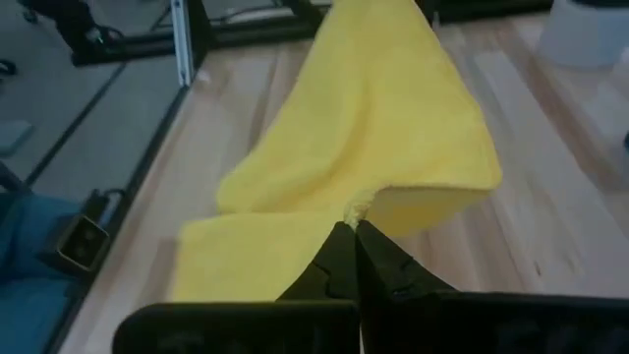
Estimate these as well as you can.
Can you tell me which is farther away, the surface at <586, 52> or the surface at <543, 171>?
Answer:
The surface at <586, 52>.
Can you tell me which is farther away, the surface at <535, 92> or the surface at <139, 262>?
Answer:
The surface at <535, 92>.
Can you tell me which is farther away, the surface at <517, 230> or the surface at <589, 284>?
Answer:
The surface at <517, 230>.
